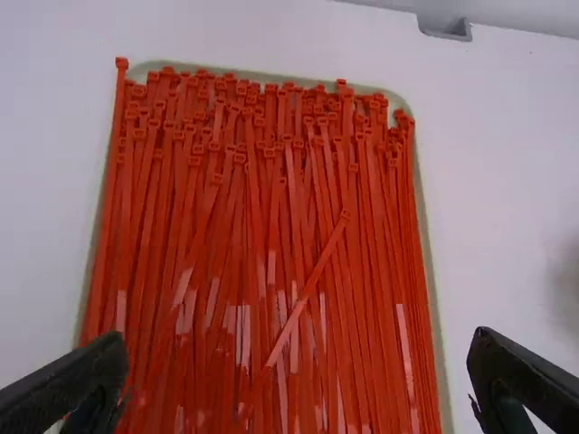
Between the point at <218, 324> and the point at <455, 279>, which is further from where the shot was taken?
The point at <455, 279>
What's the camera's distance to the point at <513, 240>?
327 mm
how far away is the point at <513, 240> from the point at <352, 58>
238 mm
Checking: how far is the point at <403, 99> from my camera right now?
338 mm
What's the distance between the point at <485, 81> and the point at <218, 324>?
374 mm
